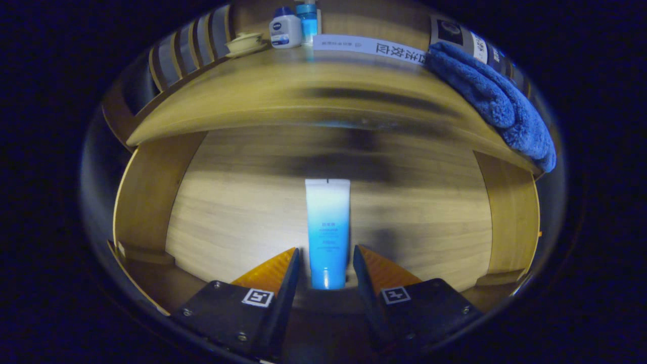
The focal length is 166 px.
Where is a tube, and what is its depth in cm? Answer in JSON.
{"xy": [327, 227], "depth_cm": 14.4}
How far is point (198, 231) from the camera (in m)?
0.153
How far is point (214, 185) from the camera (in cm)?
17.5
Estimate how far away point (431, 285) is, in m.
0.062
